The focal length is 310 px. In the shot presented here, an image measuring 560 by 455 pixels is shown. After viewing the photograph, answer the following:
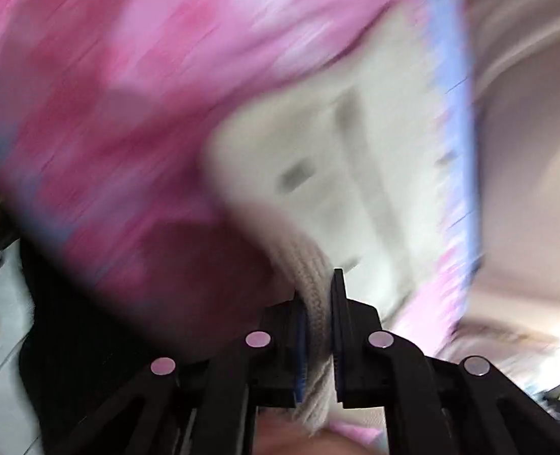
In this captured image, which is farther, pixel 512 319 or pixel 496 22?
pixel 512 319

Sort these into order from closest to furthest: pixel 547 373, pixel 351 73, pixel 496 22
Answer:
pixel 351 73 → pixel 496 22 → pixel 547 373

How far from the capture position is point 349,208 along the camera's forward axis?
0.372 m

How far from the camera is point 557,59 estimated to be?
37.7 centimetres

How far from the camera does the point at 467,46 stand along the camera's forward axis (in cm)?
52.8

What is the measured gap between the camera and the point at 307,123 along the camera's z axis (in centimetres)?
28.8

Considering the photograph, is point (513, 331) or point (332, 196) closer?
point (332, 196)

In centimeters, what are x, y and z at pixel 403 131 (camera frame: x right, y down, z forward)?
(17.0, -13.3, 39.4)

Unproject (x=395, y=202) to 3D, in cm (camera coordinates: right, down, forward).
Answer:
(17.0, -3.5, 43.7)

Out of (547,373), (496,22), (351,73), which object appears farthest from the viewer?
(547,373)

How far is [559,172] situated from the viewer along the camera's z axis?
0.485m

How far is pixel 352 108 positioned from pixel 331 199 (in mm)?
105

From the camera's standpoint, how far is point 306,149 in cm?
29.8

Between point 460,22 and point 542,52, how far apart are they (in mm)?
200

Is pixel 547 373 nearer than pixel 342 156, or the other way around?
pixel 342 156

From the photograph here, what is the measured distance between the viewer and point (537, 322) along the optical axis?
2.462ft

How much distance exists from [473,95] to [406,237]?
17.69 inches

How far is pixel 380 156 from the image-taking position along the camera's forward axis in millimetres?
378

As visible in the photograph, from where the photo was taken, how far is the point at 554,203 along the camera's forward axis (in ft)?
1.738

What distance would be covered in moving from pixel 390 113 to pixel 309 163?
0.490 ft

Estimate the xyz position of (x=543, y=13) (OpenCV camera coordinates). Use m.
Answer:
(0.517, -0.422, 0.338)

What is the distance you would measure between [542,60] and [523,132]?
185 millimetres

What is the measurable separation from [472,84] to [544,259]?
52.3 cm
